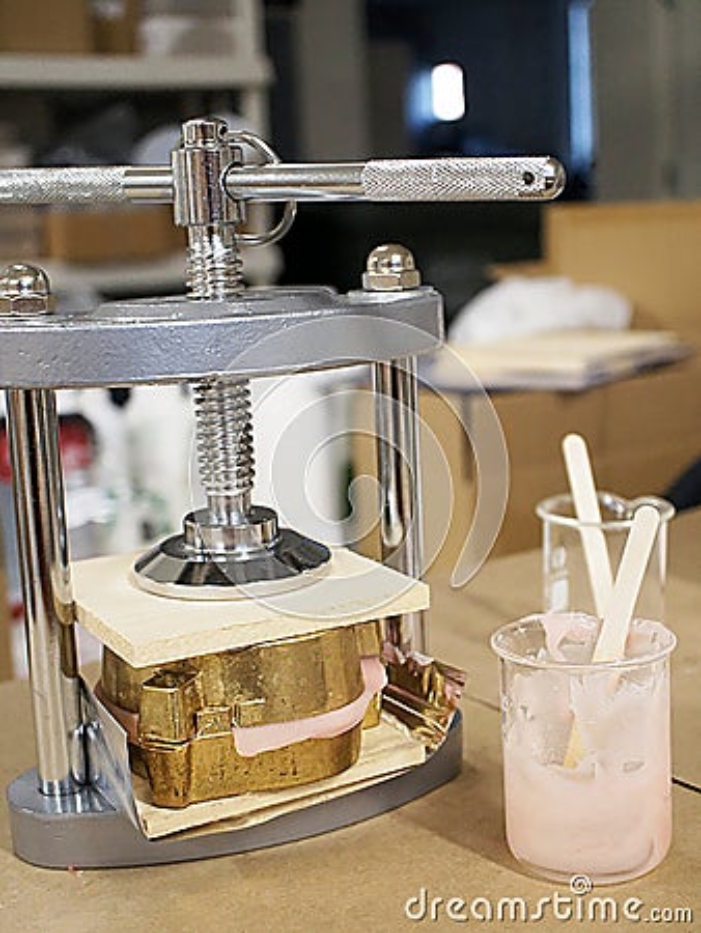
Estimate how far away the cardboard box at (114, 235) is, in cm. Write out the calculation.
Endpoints: (44, 238), (184, 233)
True size ≈ 23.5 cm
Size in the image = √((184 − 44)² + (238 − 233)²) = 140 px
Focal length ≈ 1440 px
Distance = focal length × true size / size in the image = 1440 × 23.5 / 140 = 241.7 cm
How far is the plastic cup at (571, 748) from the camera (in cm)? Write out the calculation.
Endpoints: (592, 615), (592, 881)
True size ≈ 10.7 cm
Size in the image = 881 − 615 = 266 px
Distance = focal length × true size / size in the image = 1440 × 10.7 / 266 = 57.9 cm
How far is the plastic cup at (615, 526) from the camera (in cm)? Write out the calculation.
Endpoints: (535, 513), (673, 513)
True size ≈ 8.1 cm
Size in the image = 673 − 535 = 138 px
Distance = focal length × true size / size in the image = 1440 × 8.1 / 138 = 84.5 cm
